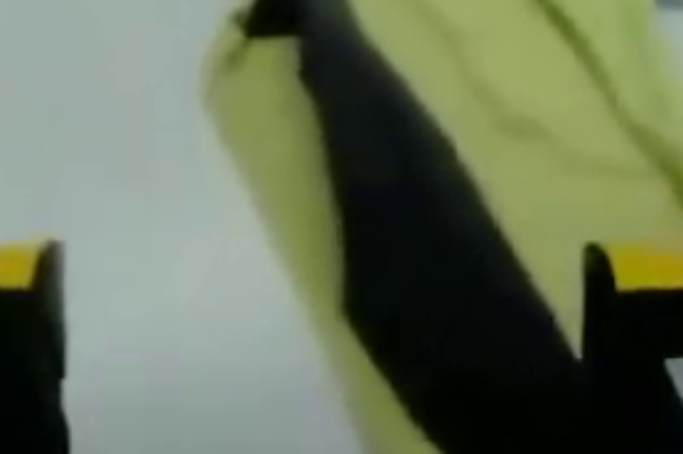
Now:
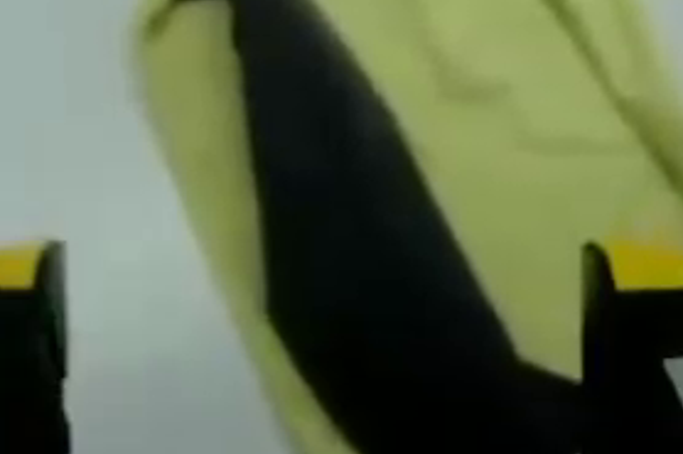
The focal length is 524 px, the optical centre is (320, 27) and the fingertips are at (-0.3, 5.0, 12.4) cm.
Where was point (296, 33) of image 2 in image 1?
[360, 68]
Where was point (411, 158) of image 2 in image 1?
[465, 176]
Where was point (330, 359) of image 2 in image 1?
[404, 356]
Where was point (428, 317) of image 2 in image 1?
[490, 313]
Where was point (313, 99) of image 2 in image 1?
[384, 130]
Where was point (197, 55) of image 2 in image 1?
[271, 89]
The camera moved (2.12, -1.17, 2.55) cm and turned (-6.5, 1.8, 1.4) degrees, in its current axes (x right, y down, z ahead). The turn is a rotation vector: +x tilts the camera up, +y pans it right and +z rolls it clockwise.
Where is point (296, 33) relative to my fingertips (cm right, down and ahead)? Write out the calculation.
Match in image 1: (360, 68)
Lens distortion: small
With the camera's turn undone = (360, 68) rotated by (6.5, -1.8, -1.4) degrees = (344, 8)
Disparity in x = 344 - 296 = 48 px
Pixels from centre = 344 - 320 = 24 px
Depth = (focal length · move right - pixels from centre · move ahead) / disparity = (524 · 2.12 - 24 · 2.55) / 48 = (1110.88 - 61.2) / 48 = 1049.68 / 48 = 21.9 cm
Right of the camera = (x - centre x) · depth / focal length = (296 - 320) · 21.9 / 524 = -1.0 cm
Down from the camera = (y - centre y) · depth / focal length = (33 - 27) · 21.9 / 524 = 0.3 cm
From the fingertips = (right, down, depth) - fingertips = (-1.0, 0.3, 21.9) - (-0.3, 5.0, 12.4) = (-0.7, -4.7, 9.5) cm
Is that point where the fingertips would close? no
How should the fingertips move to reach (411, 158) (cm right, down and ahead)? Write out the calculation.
Match in image 1: (465, 176)
Lens distortion: too large to triangulate
Estimated depth ≈ 18.8 cm
Right of the camera ≈ 3.4 cm
Down from the camera ≈ 4.8 cm
From the fingertips = (right, down, depth) - fingertips = (3.4, 4.8, 18.8) - (-0.3, 5.0, 12.4) = (3.7, -0.2, 6.4) cm
Is that point where the fingertips would close? no
